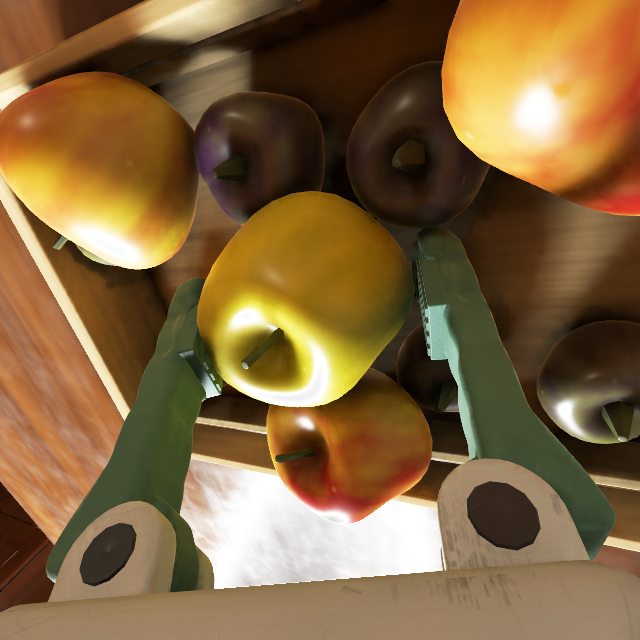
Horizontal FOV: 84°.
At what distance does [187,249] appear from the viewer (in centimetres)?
20.5

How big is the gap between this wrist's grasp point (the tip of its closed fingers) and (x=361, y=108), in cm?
7.4

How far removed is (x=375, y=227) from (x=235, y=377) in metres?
0.07

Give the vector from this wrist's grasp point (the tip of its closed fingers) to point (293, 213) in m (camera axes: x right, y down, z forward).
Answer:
(-0.006, -0.020, -0.031)

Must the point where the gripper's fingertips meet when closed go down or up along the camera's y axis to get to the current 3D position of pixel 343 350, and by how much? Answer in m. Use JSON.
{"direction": "down", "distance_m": 0.020}

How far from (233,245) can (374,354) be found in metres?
0.05

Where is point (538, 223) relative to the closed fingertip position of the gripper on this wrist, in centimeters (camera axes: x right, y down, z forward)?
(8.6, -2.6, 0.1)

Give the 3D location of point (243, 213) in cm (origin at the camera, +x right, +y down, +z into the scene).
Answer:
(-2.8, -4.0, 13.1)

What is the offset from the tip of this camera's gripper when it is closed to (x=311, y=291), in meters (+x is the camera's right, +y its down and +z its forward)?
(0.000, 0.004, -0.045)

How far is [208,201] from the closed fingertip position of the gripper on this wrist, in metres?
0.09

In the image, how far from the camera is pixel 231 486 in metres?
0.33

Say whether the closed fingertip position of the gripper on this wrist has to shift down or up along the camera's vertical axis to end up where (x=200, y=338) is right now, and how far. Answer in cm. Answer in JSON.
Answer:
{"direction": "down", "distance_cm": 1.8}

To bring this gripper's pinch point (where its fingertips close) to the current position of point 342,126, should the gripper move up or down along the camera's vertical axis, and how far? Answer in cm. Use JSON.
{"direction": "up", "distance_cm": 6.8}

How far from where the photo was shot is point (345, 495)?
0.12 m

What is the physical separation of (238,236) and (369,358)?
0.180ft

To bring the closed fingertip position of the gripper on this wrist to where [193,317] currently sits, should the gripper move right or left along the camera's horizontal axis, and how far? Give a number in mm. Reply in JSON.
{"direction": "left", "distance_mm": 41}

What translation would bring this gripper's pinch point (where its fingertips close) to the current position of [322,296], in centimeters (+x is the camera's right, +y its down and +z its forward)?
(0.2, 0.6, -4.5)

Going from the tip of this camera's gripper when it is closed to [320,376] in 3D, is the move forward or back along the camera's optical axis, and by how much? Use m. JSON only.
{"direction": "back", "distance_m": 0.035}

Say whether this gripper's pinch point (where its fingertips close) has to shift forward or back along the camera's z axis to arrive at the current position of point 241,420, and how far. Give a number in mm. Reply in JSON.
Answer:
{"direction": "forward", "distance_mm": 93}

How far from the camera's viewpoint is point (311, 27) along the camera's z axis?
0.13 m
